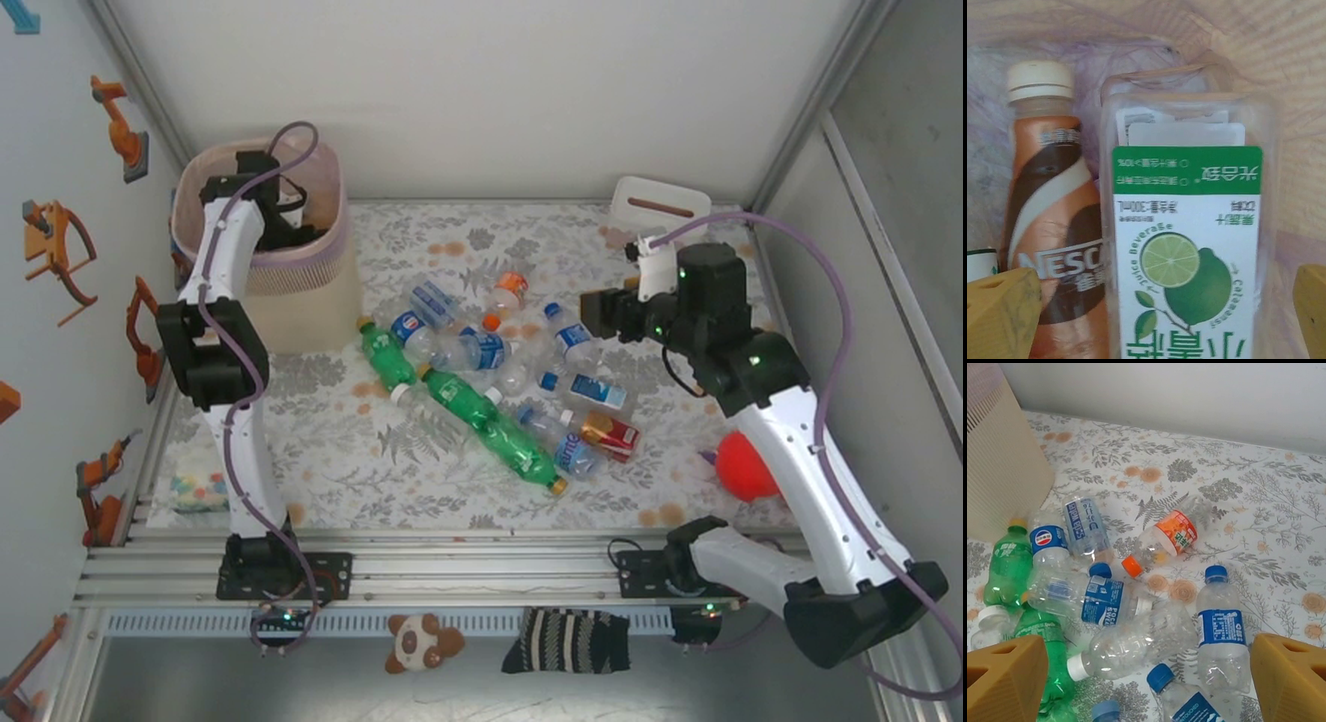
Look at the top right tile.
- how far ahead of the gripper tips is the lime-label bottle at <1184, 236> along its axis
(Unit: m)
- Looks like 0.021 m.
